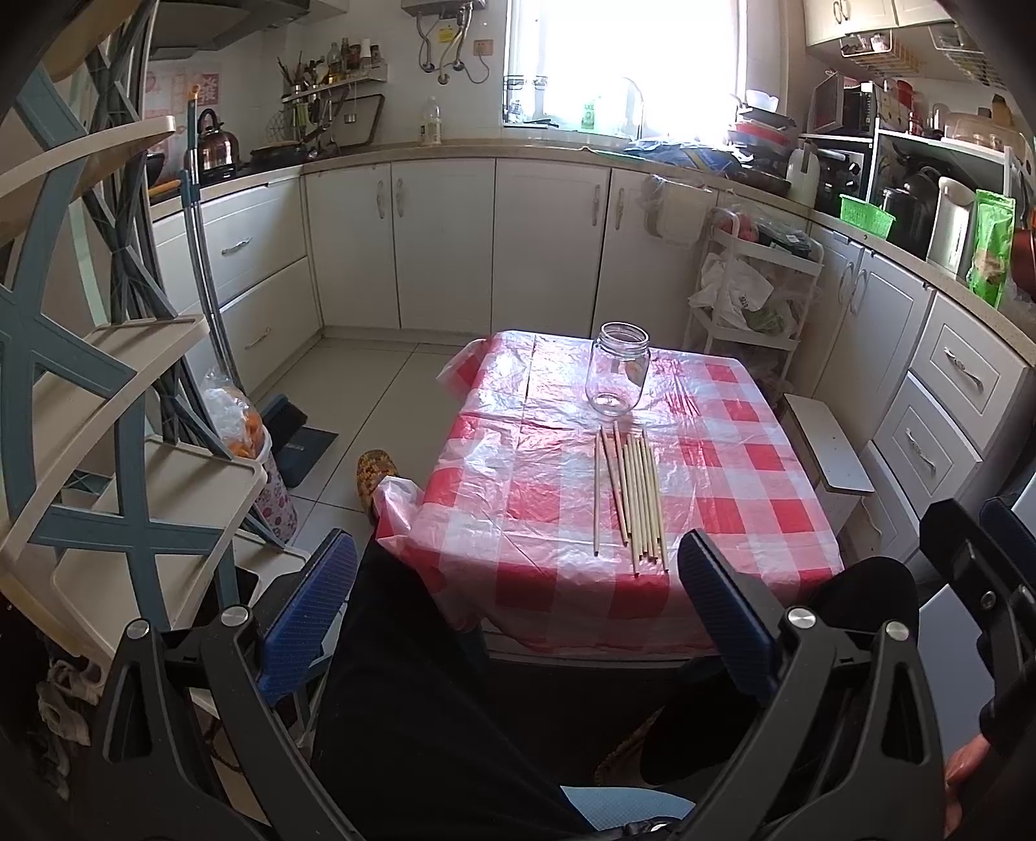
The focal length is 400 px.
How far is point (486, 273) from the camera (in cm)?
135.6
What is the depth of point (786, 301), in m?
1.01
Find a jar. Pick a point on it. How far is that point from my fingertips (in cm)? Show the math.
Where the fingertips would meet: at (514, 524), depth: about 13.1 cm
Jar: at (620, 354), depth: about 50.6 cm
Ahead = object depth - fingertip depth = 50.6 - 13.1 = 37.5 cm
Right of the fingertips: about 13.8 cm
Down from the fingertips: about -12.1 cm
Distance = sqrt(ahead^2 + right^2 + down^2) = sqrt(37.5^2 + 13.8^2 + (-12.1)^2) = 41.8 cm
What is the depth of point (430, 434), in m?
1.17
